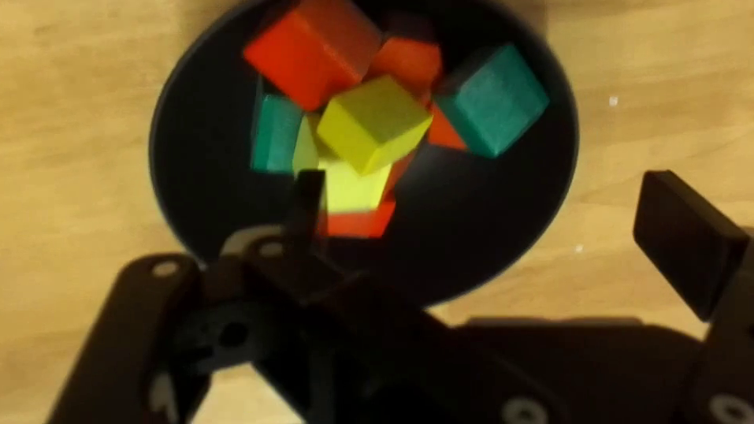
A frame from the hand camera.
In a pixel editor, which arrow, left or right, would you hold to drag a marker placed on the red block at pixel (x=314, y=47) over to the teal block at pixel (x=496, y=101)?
right
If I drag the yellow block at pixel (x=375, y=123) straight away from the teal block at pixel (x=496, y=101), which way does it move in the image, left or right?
left
